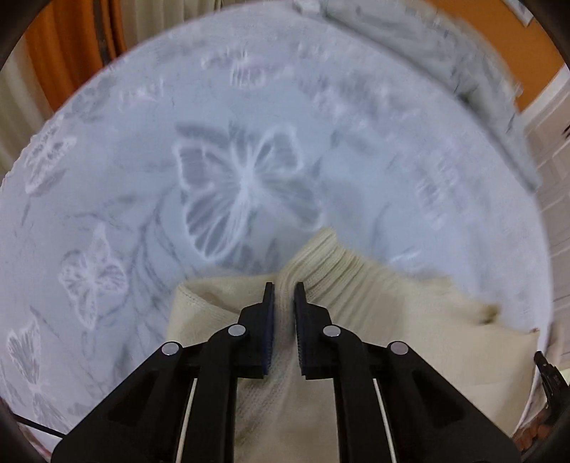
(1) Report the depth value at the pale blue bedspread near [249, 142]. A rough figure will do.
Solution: 0.18 metres.
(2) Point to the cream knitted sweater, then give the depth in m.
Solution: [374, 295], 0.15 metres
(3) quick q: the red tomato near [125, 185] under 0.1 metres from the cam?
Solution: I can't tell, because I don't see any red tomato.
